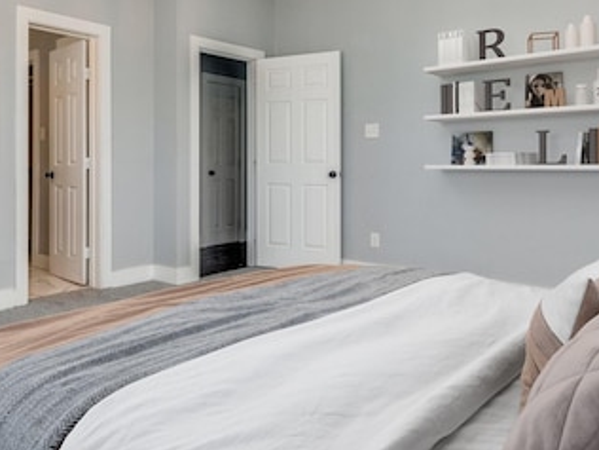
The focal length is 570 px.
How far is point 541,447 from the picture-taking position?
646 mm

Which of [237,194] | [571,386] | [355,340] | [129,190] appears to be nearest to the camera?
[571,386]

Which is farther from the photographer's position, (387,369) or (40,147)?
(40,147)

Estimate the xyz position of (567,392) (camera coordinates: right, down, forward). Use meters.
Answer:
(0.27, 0.17, 0.66)

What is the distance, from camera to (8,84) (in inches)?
145

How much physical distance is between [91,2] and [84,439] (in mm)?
4129

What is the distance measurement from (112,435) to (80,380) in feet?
0.67

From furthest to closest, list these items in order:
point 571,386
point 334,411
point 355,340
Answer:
1. point 355,340
2. point 334,411
3. point 571,386

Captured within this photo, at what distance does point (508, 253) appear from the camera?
459 cm

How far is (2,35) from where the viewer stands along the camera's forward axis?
361 centimetres

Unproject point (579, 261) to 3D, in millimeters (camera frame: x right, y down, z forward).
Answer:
(1878, 230, 4343)

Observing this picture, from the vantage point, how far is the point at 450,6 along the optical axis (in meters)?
4.66

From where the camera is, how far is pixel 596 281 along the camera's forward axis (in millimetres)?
1159

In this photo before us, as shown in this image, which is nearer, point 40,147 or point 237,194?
point 40,147

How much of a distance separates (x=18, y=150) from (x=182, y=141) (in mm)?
1417

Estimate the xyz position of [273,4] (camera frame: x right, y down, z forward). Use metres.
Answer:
(-0.27, -2.20, 5.63)

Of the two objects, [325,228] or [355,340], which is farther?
[325,228]

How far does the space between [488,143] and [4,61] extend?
3.60m

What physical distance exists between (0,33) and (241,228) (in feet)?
12.0

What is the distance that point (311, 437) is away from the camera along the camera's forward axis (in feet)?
2.98

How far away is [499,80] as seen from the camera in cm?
448

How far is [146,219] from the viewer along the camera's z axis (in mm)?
4849

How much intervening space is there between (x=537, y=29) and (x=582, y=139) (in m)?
0.88
